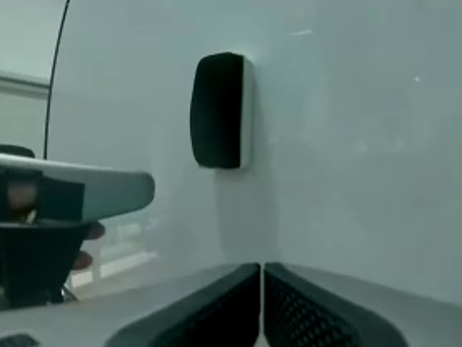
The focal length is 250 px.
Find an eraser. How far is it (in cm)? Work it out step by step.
Pixel: (217, 110)
Opposite edges: (220, 54), (220, 169)
Apparent span = 169 - 54 = 115 px
Physical span ≈ 10.3 cm
Distance = focal length * physical span / apparent span = 250 * 10.3 / 115 = 22.4 cm
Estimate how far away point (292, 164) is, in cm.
22.2
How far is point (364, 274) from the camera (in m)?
0.18
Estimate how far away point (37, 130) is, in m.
1.49
